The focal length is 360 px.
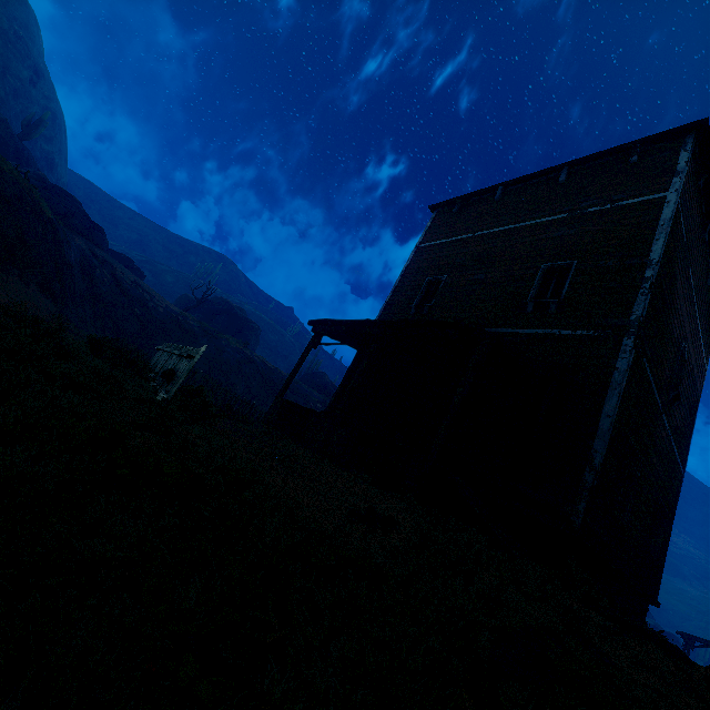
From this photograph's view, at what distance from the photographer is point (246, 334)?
131 feet

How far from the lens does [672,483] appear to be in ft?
34.8

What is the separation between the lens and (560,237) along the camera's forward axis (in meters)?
9.77

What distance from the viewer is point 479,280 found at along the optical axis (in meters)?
10.9

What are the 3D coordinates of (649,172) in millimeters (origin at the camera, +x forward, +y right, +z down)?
(9031, 7493, -4643)

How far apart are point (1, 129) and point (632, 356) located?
1895 inches

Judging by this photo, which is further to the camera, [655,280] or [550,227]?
[550,227]

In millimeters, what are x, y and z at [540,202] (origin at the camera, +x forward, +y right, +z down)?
(11062, 5791, -4753)

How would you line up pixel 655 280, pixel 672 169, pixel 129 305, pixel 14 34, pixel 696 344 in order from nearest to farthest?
pixel 655 280
pixel 672 169
pixel 696 344
pixel 129 305
pixel 14 34

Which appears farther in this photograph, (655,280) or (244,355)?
(244,355)

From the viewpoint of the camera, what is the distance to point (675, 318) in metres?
9.12

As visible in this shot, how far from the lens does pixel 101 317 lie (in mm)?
21531

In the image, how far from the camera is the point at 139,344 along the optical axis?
2314 cm

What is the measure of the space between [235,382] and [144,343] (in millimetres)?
6459

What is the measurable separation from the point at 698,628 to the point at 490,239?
87.8m

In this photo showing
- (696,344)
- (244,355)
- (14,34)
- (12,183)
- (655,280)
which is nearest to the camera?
(655,280)

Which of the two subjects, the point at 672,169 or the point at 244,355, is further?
the point at 244,355

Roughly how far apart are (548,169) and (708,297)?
22.8ft

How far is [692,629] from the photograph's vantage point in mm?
59625

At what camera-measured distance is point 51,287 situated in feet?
49.3

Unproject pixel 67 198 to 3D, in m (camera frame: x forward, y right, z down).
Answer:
(27.36, -22.19, -12.10)

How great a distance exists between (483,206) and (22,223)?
59.7 feet

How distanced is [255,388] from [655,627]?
53.4 metres
